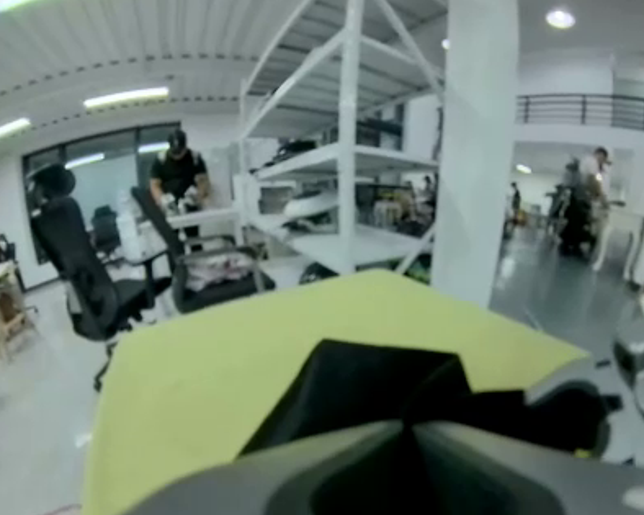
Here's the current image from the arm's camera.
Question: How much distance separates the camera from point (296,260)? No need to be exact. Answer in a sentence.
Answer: It's about 2.6 meters away.

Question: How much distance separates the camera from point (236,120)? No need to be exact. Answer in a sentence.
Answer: It's about 5.1 meters away.

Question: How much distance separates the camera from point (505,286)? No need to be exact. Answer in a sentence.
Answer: It's about 1.4 meters away.

